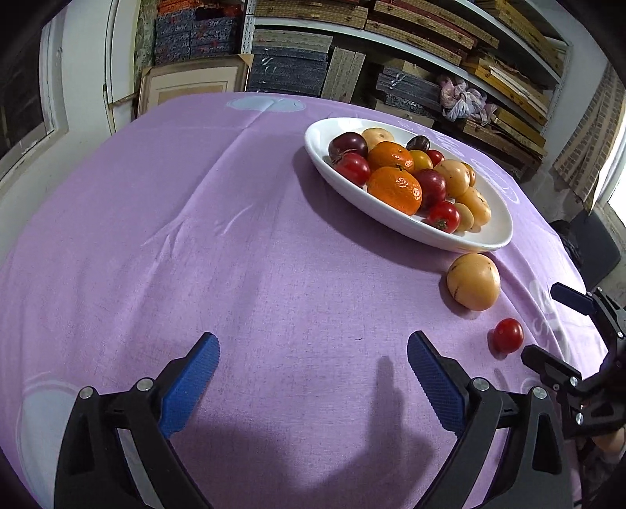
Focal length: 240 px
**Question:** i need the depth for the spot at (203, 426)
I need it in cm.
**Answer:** 9.0 cm

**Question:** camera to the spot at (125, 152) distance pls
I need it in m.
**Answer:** 0.233 m

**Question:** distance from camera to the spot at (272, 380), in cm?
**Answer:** 11.3 cm

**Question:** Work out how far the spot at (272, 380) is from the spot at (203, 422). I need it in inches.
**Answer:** 1.7 in

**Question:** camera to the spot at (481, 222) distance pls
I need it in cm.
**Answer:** 20.5 cm

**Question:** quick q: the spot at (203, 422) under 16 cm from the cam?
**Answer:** yes

